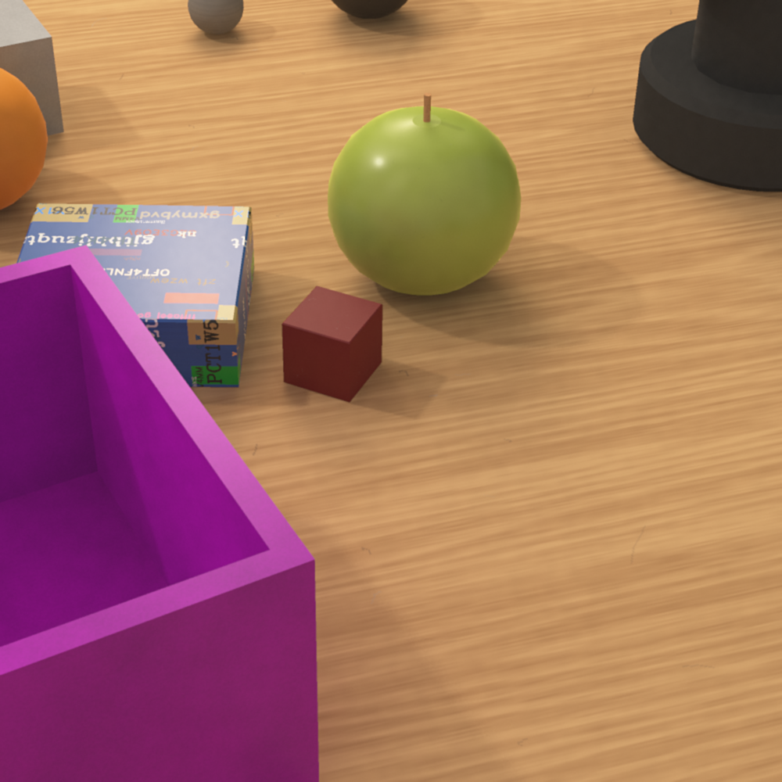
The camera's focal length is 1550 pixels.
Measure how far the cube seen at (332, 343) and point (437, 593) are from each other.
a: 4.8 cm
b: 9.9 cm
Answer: b
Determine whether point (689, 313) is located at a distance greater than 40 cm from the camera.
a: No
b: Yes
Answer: b
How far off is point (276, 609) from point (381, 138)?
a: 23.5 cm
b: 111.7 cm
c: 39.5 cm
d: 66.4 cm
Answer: a
